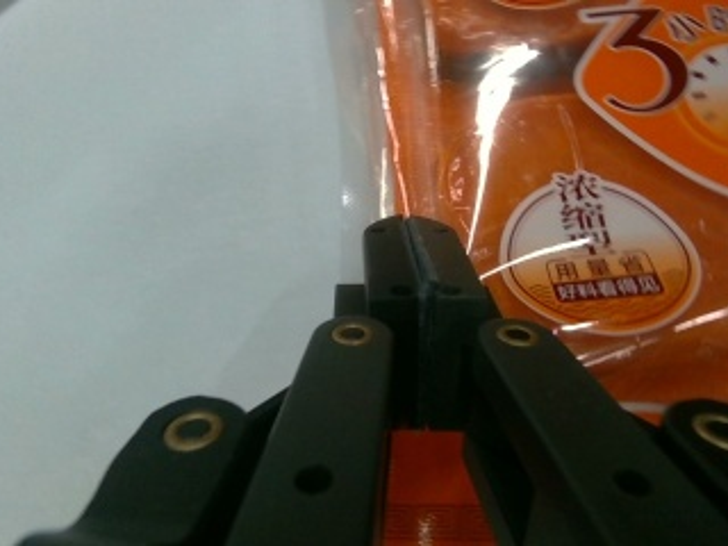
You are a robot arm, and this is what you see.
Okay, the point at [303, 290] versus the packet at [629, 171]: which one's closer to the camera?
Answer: Looks like the packet at [629, 171].
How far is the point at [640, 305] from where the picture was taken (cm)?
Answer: Maybe 8.9 centimetres.
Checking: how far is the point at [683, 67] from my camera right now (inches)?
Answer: 4.1 inches from the camera.
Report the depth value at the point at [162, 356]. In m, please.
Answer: Roughly 0.114 metres.
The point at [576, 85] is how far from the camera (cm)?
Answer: It's about 9.6 centimetres away.
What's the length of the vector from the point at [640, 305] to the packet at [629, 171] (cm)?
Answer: Around 2.5 centimetres.
